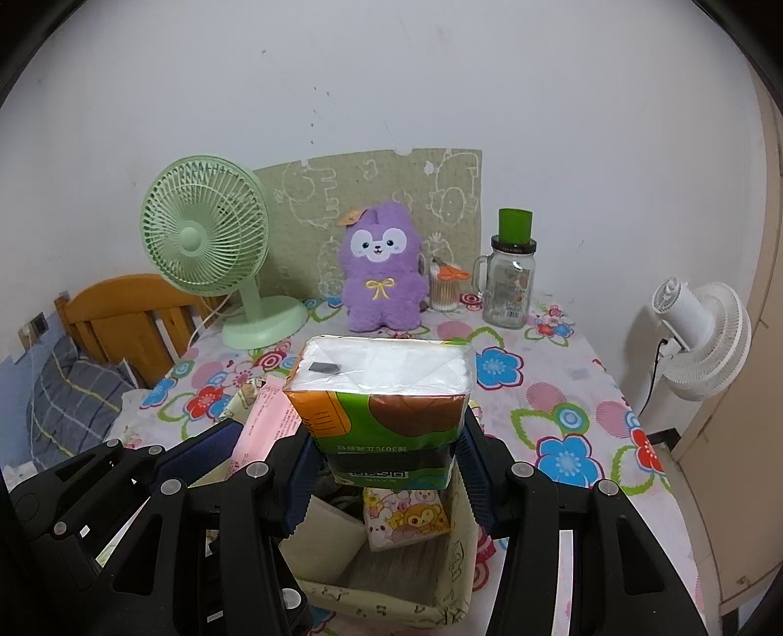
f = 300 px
Question: From the camera's own point of view, is the pink packet at (267, 431) toward its left or right?
Answer: Left

Question: If pixels are streamed from the bottom row upward, does the purple plush toy arrive after the soft tissue pack?
Answer: Yes

Question: If a laser dot intended for the soft tissue pack fell on the mint green desk fan, would the dot be off to the left or right of where it should be?
Answer: Left

Question: From the camera's view, which side of the green cap at (515, 226) should I push, right or left, to slide it toward the pink packet at (267, 431)?
Answer: Right

Question: A scan reads the image's pixels row by row starting from the bottom. Which does it reach first, the soft tissue pack or the green cap at (515, 226)?
Answer: The soft tissue pack

Question: If depth keying removed only the more distant of the pink packet at (267, 431) and the purple plush toy, would the purple plush toy stay in the picture?
Answer: No

